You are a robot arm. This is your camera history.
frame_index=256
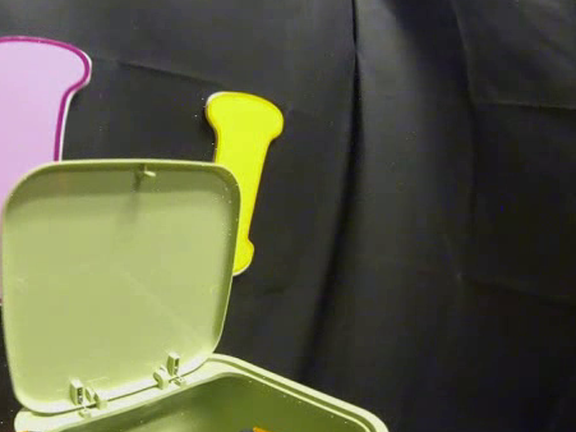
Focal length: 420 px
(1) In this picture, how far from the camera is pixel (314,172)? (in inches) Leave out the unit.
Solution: 28.0
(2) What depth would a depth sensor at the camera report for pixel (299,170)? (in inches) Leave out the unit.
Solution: 26.4
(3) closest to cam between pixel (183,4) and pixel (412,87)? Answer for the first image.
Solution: pixel (183,4)
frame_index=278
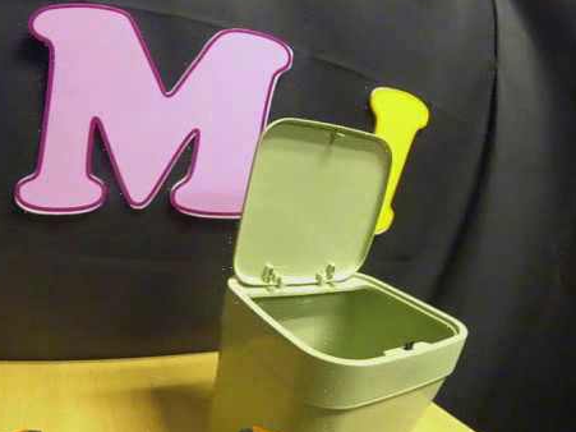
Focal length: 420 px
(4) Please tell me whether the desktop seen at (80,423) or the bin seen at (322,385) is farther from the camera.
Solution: desktop
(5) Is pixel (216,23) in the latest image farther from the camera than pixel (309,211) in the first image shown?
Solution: no
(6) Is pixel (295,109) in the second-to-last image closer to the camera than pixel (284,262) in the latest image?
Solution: no
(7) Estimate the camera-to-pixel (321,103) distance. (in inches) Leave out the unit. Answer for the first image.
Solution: 27.7
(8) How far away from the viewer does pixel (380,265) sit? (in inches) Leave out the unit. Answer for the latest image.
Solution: 31.4
